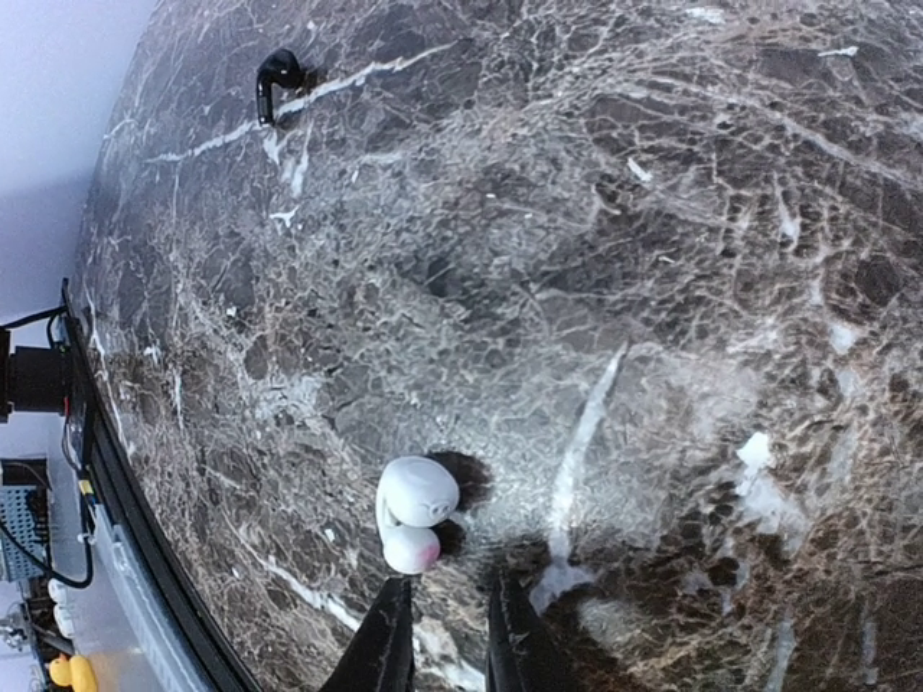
### Determine whether the gripper is lined up with the white earbud @ (418, 493) to a tolerance of 30 mm. Write 1 for yes and 0 for no.
1

### How far away from the viewer does the white earbud @ (418, 493) sit? Answer in a sentence.
The white earbud @ (418, 493) is at a depth of 101 mm.

